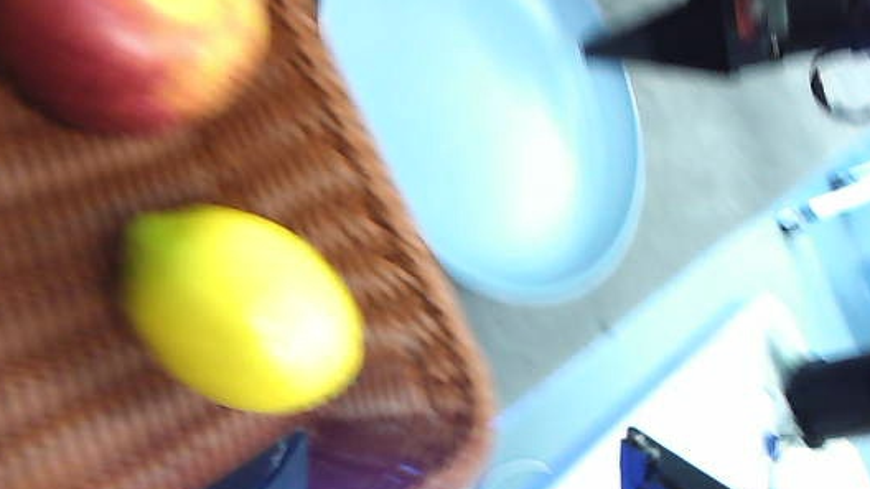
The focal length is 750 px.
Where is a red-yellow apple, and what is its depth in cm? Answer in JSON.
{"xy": [129, 22], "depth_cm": 20.4}
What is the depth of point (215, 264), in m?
0.22
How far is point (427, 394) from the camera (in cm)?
27.3
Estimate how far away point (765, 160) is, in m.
0.61
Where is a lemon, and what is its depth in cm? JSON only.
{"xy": [234, 302], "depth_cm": 22.1}
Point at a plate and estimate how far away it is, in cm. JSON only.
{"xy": [458, 18], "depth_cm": 40.6}
